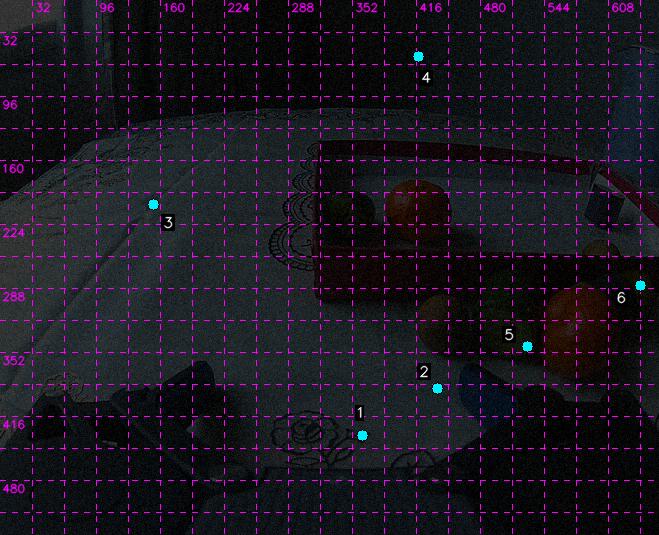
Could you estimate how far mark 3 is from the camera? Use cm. 29.7
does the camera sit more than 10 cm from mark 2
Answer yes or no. yes
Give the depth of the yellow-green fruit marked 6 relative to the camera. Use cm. 15.9
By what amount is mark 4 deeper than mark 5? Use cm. 91.9
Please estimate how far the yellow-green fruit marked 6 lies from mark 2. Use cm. 14.0
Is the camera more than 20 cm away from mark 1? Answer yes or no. no
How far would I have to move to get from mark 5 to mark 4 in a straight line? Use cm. 119.3
